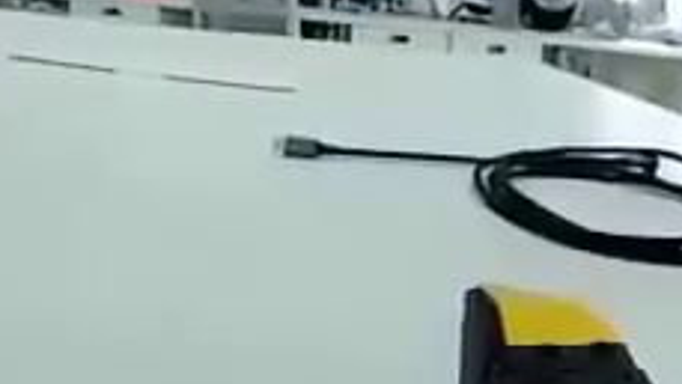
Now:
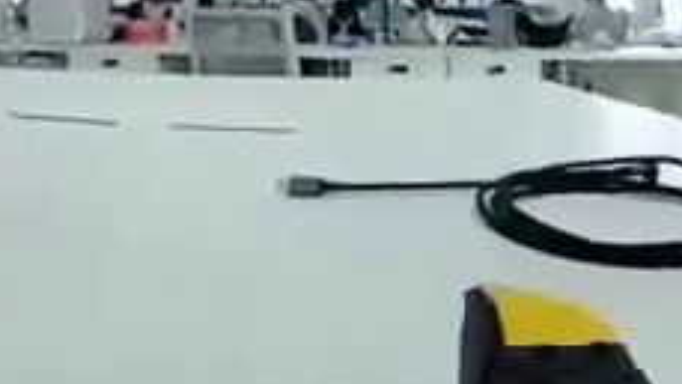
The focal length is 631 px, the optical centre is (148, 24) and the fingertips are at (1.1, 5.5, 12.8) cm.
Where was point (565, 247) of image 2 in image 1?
[561, 233]
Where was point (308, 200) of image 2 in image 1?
[304, 162]
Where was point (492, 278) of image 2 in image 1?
[491, 269]
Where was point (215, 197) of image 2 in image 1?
[214, 155]
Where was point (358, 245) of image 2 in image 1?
[355, 213]
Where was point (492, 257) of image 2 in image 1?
[488, 237]
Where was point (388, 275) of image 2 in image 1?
[384, 246]
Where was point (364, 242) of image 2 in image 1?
[361, 210]
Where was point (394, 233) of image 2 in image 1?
[390, 203]
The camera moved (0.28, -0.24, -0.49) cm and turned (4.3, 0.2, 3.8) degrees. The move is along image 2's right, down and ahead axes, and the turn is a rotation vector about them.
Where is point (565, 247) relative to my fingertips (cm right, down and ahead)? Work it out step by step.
Match in image 1: (561, 233)
Lens distortion: significant, but it mostly cancels in the depth
Corrected for the turn = (561, 233) rotated by (-4.3, -0.2, -3.8) degrees = (584, 258)
Disparity in x = 584 - 565 = 19 px
Pixels from centre = 584 - 148 = 436 px
Depth = (focal length · move right - pixels from centre · move ahead) / disparity = (631 · 0.28 - 436 · (-0.49)) / 19 = (176.68 - (-213.64)) / 19 = 390.32 / 19 = 20.5 cm
Right of the camera ≈ 17.0 cm
Down from the camera ≈ 9.2 cm
From the fingertips = (right, down, depth) - fingertips = (17.0, 9.2, 20.5) - (1.1, 5.5, 12.8) = (15.9, 3.7, 7.7) cm
Is that point where the fingertips would close? no
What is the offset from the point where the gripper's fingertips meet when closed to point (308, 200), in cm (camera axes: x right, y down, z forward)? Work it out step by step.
Match in image 1: (304, 162)
Lens distortion: small
Corrected for the turn = (304, 162) rotated by (-4.3, -0.2, -3.8) degrees = (315, 201)
Disparity in x = 315 - 308 = 7 px, too small to triangulate
Depth ≈ 33.9 cm
Right of the camera ≈ 9.0 cm
Down from the camera ≈ 10.0 cm
From the fingertips = (right, down, depth) - fingertips = (9.0, 10.0, 33.9) - (1.1, 5.5, 12.8) = (7.9, 4.5, 21.1) cm
Is that point where the fingertips would close? no
